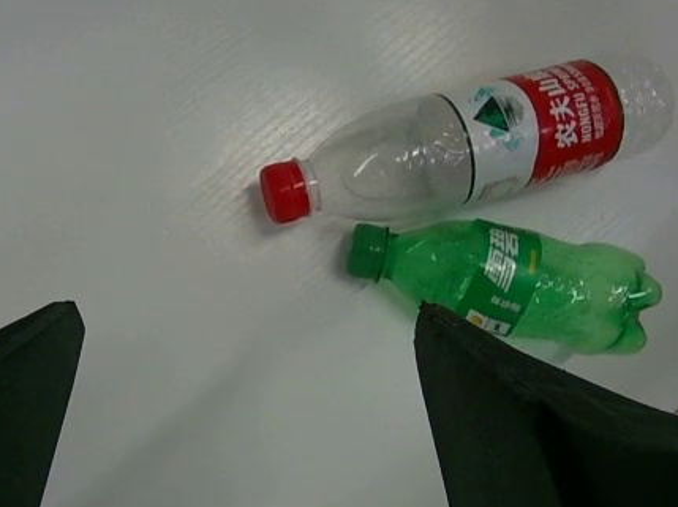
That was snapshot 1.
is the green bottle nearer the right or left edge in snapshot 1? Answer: Right
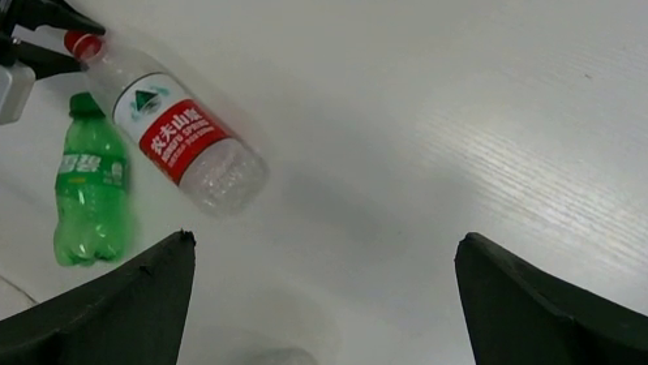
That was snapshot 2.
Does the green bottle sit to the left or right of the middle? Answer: Left
